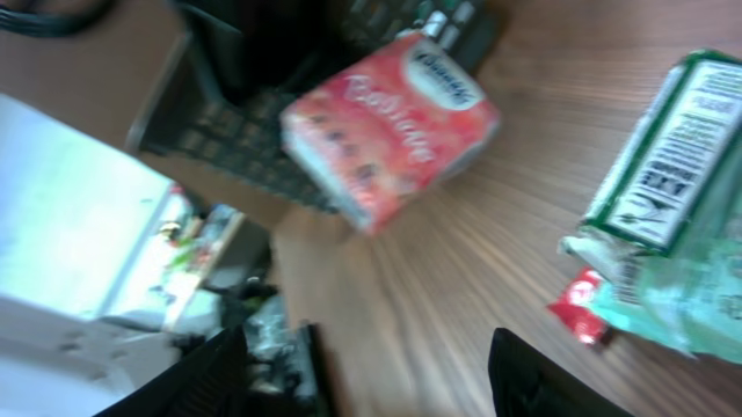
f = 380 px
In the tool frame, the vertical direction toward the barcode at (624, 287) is down.
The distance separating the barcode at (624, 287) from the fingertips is 145 millimetres.
